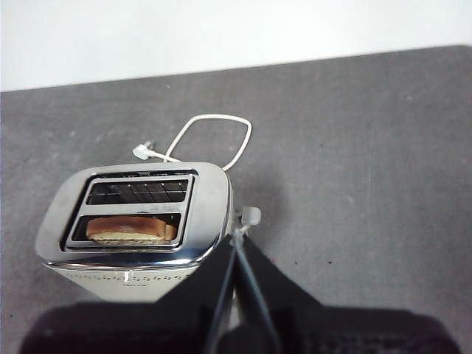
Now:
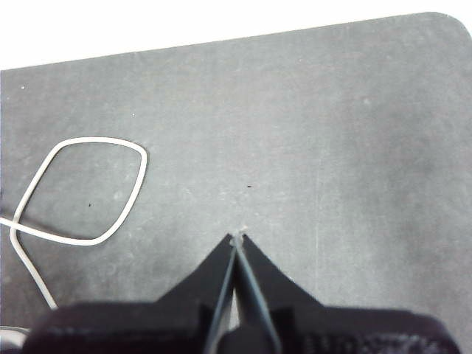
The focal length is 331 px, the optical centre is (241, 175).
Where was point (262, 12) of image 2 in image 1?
[334, 42]
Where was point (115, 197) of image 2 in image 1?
[230, 149]
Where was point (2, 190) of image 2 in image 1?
[156, 142]
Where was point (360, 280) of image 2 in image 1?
[399, 200]
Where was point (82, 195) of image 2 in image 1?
[208, 146]
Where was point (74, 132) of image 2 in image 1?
[203, 112]
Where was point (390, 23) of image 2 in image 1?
[428, 51]
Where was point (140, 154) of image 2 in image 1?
[247, 125]
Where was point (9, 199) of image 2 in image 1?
[161, 147]
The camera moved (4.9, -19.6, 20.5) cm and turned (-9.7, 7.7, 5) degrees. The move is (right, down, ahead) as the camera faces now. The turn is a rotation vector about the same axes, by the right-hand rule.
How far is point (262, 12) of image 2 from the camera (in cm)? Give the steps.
Same point in image 1: (334, 42)
Lens distortion: small
With the camera's turn undone = (334, 42) rotated by (9.7, -7.7, -5) degrees = (278, -30)
Disparity in y = -30 − 12 = -42 px
Pixels from centre = -30 − 175 = -205 px
Depth = (focal length × move down − pixels from centre × move ahead) / disparity = (331 × (-19.6) − (-205) × 20.5) / (-42) = (-6487.6 − (-4202.5)) / (-42) = -2285.1 / (-42) = 54.4 cm
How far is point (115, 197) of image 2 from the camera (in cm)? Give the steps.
Same point in image 1: (230, 149)
Lens distortion: small
With the camera's turn undone = (230, 149) rotated by (9.7, -7.7, -5) degrees = (179, 94)
Disparity in y = 94 − 197 = -103 px
Pixels from centre = 94 − 175 = -81 px
Depth = (focal length × move down − pixels from centre × move ahead) / disparity = (331 × (-19.6) − (-81) × 20.5) / (-103) = (-6487.6 − (-1660.5)) / (-103) = -4827.1 / (-103) = 46.9 cm
